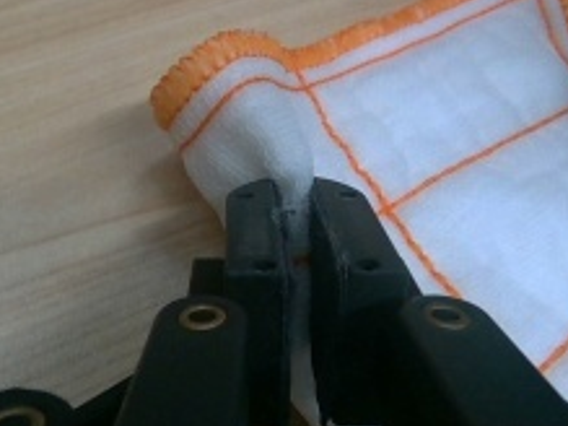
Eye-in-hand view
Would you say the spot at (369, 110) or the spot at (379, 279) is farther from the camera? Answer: The spot at (369, 110).
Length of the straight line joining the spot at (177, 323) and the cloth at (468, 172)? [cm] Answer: 9 cm.
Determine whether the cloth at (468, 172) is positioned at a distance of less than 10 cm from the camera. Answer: No.
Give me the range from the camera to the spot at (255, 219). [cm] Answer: 9 cm.
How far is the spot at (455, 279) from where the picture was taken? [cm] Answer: 11 cm.
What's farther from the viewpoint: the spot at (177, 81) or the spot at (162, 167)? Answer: The spot at (162, 167).
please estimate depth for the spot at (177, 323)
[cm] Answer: 7 cm.
